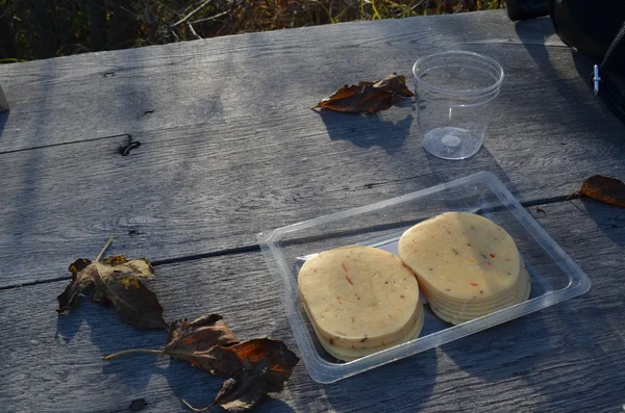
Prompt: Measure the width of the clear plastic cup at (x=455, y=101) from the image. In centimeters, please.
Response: Something like 8.6cm.

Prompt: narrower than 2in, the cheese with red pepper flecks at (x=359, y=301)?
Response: no

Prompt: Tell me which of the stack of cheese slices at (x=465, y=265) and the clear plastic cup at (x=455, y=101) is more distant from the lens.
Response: The clear plastic cup.

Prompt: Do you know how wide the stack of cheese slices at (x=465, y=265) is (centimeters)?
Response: Best guess: 9.0cm.

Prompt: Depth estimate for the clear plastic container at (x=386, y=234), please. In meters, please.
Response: The depth is 0.701m.

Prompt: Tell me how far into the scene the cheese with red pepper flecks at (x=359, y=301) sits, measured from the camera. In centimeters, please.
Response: Depth: 62.1cm.

